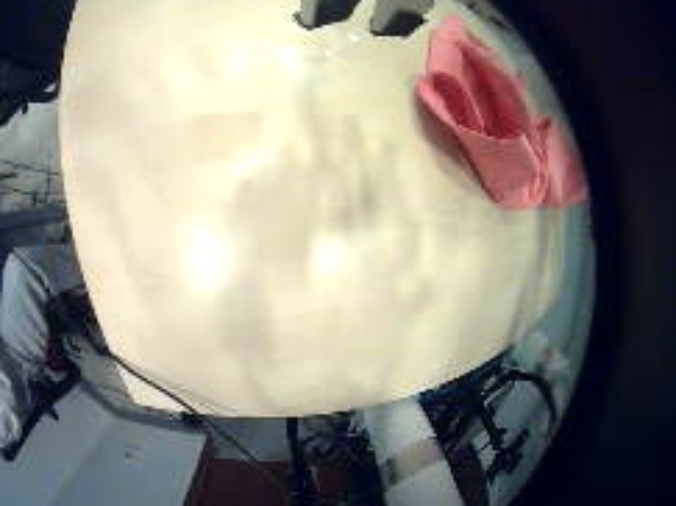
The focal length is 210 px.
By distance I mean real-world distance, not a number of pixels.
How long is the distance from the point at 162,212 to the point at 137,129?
0.313 ft

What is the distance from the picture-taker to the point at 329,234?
0.666 ft

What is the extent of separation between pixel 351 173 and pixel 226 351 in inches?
8.90

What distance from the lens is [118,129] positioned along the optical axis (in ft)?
0.358

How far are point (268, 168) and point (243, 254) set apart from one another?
0.272 feet

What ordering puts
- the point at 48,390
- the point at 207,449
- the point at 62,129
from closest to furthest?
the point at 62,129 → the point at 48,390 → the point at 207,449

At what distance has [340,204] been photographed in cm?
20.0

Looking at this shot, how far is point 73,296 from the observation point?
1.453 feet

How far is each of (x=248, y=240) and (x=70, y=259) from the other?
2.794 ft

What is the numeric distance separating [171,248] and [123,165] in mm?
106

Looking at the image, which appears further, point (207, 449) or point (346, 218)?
point (207, 449)

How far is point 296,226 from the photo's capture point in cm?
19.1

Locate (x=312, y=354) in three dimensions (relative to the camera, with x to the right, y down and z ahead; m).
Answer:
(-0.020, 0.113, 0.228)

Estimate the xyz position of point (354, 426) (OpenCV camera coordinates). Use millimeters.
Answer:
(70, 314, 344)

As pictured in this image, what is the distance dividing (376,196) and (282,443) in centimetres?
65.9

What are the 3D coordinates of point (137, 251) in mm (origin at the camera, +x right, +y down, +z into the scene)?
(-194, -4, 141)

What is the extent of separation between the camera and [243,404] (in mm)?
221

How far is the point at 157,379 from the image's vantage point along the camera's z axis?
6.91 inches

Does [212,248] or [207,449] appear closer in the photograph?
[212,248]

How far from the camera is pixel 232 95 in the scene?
149 mm

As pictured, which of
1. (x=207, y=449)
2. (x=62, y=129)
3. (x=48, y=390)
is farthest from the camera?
(x=207, y=449)

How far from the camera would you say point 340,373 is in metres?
0.247
